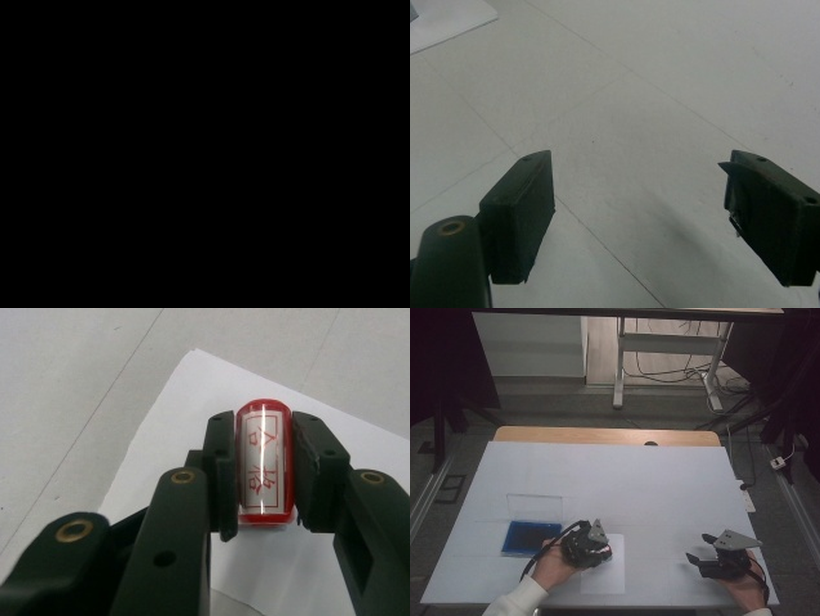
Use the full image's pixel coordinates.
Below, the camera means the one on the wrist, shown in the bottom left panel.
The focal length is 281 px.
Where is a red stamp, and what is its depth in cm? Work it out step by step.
Position in the image: (263, 463)
Edges: (262, 399), (267, 524)
Apparent size = sqrt((267 - 262)**2 + (524 - 399)**2) = 125 px
Actual size ~ 4.8 cm
Distance = focal length * actual size / apparent size = 281 * 4.8 / 125 = 10.8 cm
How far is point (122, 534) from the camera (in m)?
0.07
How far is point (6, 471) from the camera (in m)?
0.14
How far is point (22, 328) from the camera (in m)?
0.16
